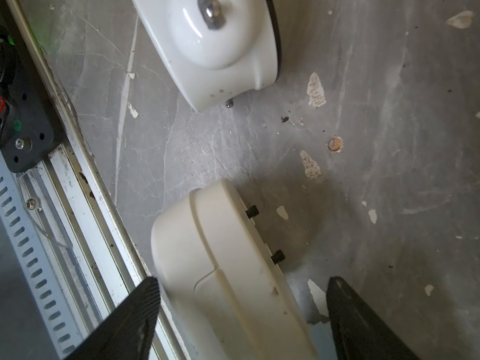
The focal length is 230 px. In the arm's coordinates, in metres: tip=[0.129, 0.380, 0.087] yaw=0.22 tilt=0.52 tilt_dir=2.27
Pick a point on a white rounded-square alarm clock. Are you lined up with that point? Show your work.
White rounded-square alarm clock: at (223, 271)
Spot straight below the gripper: (239, 289)
Error right in the image ≈ -0.003 m
Error up in the image ≈ 0.012 m
Image right, in the arm's axes = (cos(yaw), sin(yaw)) = (cos(0.22), sin(0.22)) = (0.976, 0.218)
Image up, in the arm's axes = (-sin(yaw), cos(yaw)) = (-0.218, 0.976)
Move = error right · image right + error up · image up = -0.003 · (0.976, 0.218) + 0.012 · (-0.218, 0.976) = (-0.006, 0.011) m
Goal = tip + move = (0.129, 0.380) + (-0.006, 0.011) = (0.123, 0.391) m
Length of the move = √((-0.006)² + 0.011²) = 0.013 m
Lined up (within 0.02 m)? 0.013 < 0.02, so yes
